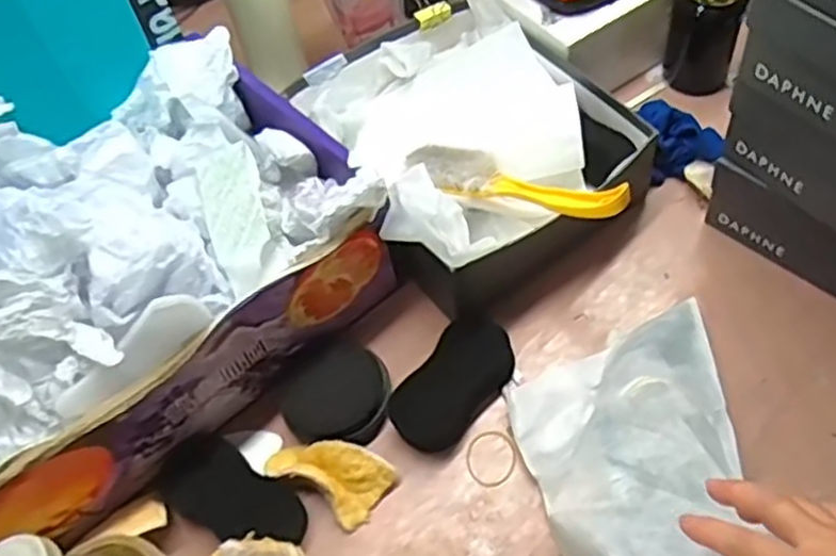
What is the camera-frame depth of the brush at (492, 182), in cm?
69.2
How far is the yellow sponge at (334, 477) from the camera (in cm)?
63.1
